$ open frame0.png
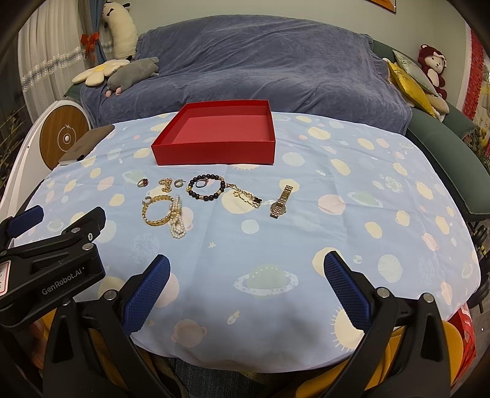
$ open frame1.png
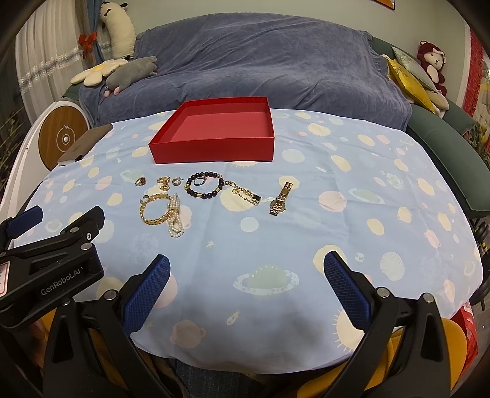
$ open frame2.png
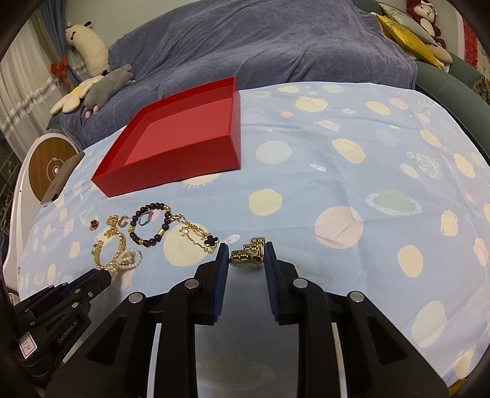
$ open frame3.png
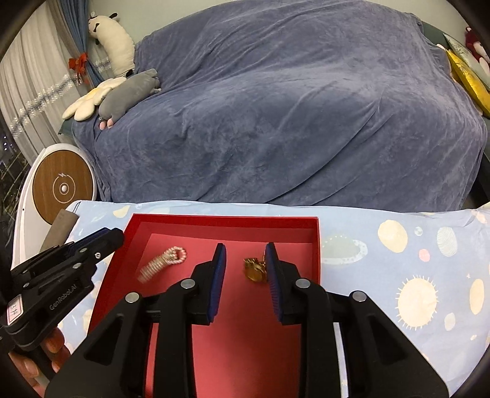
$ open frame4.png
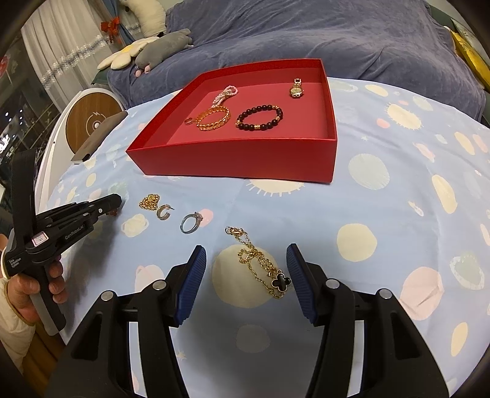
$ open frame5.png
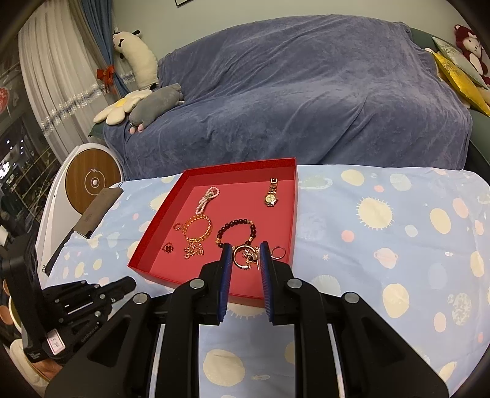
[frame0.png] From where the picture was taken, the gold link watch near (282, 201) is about 11.5 in away.
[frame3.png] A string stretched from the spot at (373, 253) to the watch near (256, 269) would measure 5.5 in.
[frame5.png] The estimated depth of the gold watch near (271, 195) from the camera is 12.8 in.
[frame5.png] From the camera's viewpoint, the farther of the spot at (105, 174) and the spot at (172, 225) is the spot at (105, 174).
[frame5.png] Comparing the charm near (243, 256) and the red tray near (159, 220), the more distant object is the red tray.
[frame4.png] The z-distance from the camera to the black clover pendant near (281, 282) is 5.0 in.
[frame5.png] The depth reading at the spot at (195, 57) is 44.6 in.
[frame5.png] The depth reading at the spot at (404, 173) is 11.0 in.
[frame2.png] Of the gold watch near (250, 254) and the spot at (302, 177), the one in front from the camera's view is the gold watch near (250, 254).
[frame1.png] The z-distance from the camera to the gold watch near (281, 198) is 11.3 in.
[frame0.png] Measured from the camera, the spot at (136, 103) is 35.3 in away.
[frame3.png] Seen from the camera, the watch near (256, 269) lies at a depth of 7.3 in.
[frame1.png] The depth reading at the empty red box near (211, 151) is 13.1 in.
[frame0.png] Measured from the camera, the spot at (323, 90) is 32.4 in away.
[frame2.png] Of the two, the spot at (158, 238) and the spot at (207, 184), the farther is the spot at (207, 184).
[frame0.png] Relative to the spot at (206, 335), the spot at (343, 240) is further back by 3.1 in.
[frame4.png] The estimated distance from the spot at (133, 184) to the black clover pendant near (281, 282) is 9.2 in.
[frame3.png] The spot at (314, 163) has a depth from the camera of 23.2 in.
